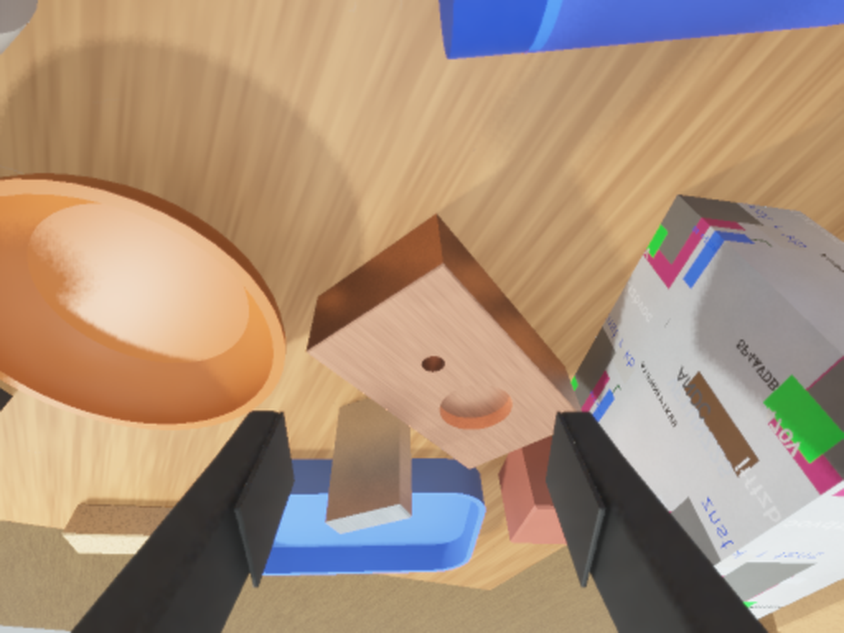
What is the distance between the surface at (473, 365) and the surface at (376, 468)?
about 6.1 cm
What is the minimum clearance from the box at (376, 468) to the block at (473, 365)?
about 1.0 cm
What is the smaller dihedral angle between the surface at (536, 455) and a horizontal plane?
about 90°
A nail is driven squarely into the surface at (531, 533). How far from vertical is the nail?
about 1°
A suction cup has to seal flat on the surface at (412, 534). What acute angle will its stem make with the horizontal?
about 90°
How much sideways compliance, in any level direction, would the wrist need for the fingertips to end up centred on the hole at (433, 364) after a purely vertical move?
about 0.8 cm
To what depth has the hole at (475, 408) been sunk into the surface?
about 0.6 cm
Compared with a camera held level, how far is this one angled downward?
about 49°
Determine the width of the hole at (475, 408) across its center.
about 2.7 cm
